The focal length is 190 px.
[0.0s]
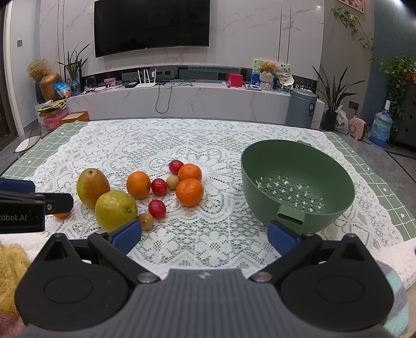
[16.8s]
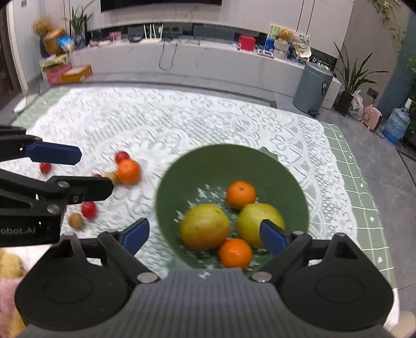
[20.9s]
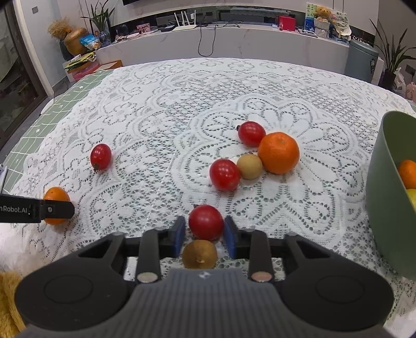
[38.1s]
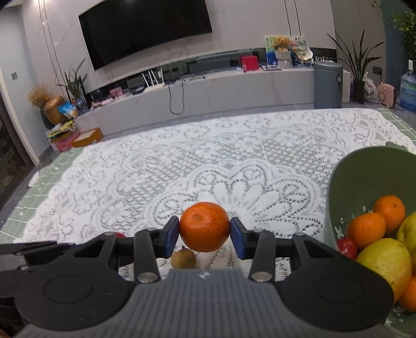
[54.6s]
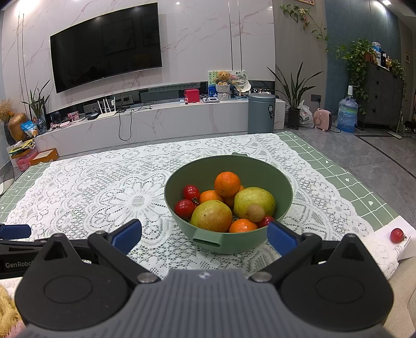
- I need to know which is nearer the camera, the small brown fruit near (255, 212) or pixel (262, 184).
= small brown fruit near (255, 212)
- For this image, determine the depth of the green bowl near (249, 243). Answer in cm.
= 23.8
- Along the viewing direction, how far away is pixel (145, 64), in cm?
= 160.0
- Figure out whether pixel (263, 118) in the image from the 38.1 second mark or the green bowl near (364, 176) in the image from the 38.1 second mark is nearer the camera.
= green bowl near (364, 176) in the image from the 38.1 second mark
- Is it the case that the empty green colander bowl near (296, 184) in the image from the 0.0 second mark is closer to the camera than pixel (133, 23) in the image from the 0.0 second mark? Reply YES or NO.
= YES
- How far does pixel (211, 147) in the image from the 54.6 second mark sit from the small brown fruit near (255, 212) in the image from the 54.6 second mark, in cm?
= 37.2
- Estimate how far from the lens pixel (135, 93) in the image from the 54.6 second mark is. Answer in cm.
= 183.7
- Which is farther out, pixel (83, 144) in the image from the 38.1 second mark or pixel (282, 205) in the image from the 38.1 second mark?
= pixel (83, 144) in the image from the 38.1 second mark
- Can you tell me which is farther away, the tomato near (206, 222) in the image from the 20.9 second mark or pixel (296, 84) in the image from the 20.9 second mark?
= pixel (296, 84) in the image from the 20.9 second mark
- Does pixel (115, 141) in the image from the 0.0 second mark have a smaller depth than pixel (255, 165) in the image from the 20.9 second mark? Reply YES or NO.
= NO
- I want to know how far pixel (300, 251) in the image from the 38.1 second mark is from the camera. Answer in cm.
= 7.2
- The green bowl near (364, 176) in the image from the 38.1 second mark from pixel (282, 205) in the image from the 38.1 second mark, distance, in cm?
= 10.9
